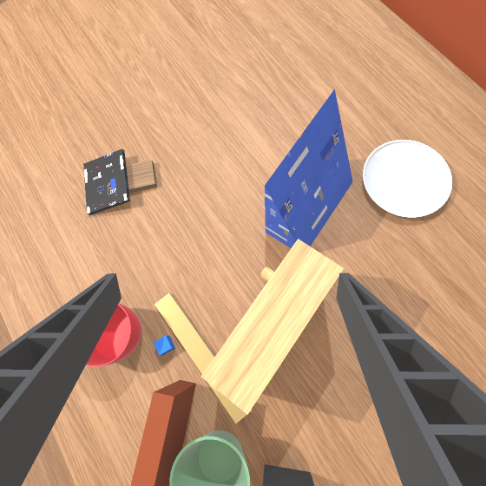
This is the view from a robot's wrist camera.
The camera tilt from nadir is 17°.
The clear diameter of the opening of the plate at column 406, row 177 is 12.7 cm.
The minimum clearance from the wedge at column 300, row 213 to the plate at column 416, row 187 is 1.6 cm.
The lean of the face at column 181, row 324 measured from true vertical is 90°.
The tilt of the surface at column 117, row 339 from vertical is 90°.
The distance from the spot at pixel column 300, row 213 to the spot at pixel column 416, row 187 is 21.1 cm.
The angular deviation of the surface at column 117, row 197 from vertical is 77°.
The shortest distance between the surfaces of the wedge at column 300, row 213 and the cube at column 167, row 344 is 20.9 cm.
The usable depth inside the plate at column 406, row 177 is 1.0 cm.
